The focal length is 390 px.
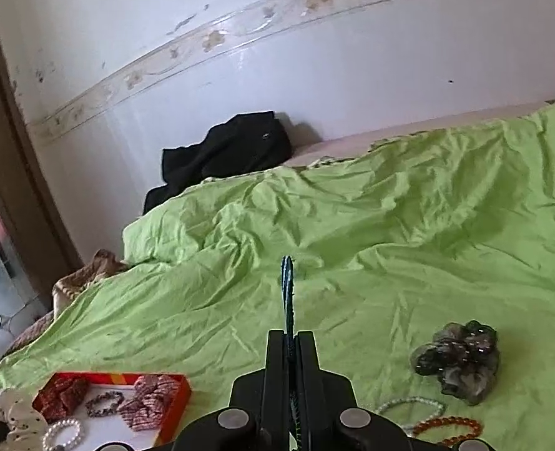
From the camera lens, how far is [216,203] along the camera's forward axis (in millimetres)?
816

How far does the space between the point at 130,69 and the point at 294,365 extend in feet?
3.852

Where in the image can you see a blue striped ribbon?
[286,288]

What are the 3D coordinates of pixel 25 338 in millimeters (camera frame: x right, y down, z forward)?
(-633, 274, 780)

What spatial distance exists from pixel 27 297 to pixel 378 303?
120.1cm

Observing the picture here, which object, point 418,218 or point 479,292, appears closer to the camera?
point 479,292

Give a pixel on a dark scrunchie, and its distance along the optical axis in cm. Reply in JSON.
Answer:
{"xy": [459, 361], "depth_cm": 34.8}

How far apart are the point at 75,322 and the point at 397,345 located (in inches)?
26.57

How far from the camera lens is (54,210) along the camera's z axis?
50.55 inches

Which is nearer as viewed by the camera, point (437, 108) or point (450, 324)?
point (450, 324)

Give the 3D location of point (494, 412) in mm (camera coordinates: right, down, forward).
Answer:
(218, 186, 307)

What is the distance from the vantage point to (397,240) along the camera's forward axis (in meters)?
0.609

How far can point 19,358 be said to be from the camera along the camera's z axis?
0.648 m

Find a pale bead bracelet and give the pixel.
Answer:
(404, 407)

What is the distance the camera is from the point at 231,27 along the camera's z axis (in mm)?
902

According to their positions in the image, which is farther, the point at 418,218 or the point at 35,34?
the point at 35,34

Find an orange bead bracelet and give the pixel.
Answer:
(447, 427)

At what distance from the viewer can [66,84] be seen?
1.158 m

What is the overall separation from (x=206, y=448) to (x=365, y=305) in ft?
1.682

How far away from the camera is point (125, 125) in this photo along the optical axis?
113.6 cm

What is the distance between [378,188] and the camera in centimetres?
63.0
